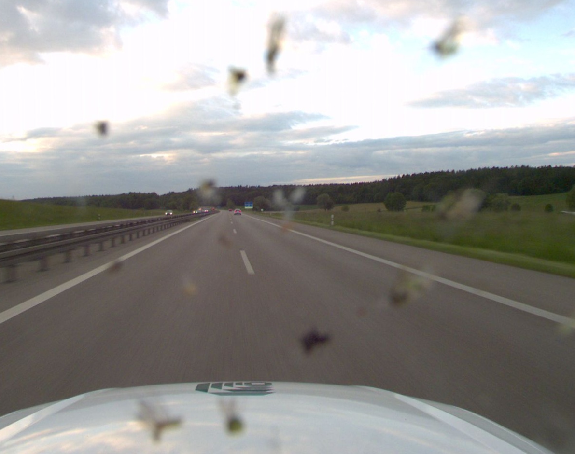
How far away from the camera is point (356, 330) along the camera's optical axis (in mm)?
5911

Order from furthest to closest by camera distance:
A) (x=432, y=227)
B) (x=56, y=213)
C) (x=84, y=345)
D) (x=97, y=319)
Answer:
(x=56, y=213)
(x=432, y=227)
(x=97, y=319)
(x=84, y=345)

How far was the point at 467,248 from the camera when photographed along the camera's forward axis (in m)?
16.8

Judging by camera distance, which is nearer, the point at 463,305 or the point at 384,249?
the point at 463,305

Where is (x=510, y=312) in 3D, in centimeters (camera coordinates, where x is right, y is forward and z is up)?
(308, 721, -118)

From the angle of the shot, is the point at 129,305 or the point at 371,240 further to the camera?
the point at 371,240

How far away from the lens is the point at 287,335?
5.60 m

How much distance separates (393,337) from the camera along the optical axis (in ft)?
19.0

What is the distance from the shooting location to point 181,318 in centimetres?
635

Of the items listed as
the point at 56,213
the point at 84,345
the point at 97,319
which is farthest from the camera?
the point at 56,213

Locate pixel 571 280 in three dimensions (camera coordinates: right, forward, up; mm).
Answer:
(5668, 10460, -1045)

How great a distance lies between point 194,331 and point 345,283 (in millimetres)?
4341

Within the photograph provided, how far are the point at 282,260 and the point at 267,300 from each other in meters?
5.79

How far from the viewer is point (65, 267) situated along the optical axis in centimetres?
1226

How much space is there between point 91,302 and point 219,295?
6.93ft

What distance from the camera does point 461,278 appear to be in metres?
10.4

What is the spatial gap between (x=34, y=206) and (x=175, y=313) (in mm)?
67027

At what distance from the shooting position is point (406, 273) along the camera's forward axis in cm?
1106

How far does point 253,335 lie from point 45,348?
236cm

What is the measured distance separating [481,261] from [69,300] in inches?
433

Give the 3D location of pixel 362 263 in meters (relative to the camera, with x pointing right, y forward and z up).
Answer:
(1.88, 12.89, -0.94)

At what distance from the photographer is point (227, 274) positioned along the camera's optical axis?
10710mm

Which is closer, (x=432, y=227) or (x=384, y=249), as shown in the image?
(x=384, y=249)
